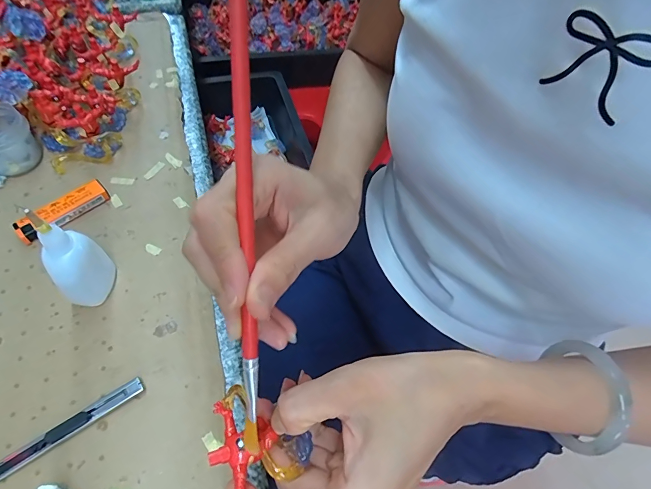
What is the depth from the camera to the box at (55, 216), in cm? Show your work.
Opposite edges: (17, 235), (105, 188)
Physical size parallel to the image plane ≈ 8.9 cm
Size in pixels = √((105 − 17)² + (235 − 188)²) = 100 px
Focal length ≈ 390 px
Depth = focal length × physical size ÷ size in pixels = 390 × 8.9 ÷ 100 = 34.7 cm
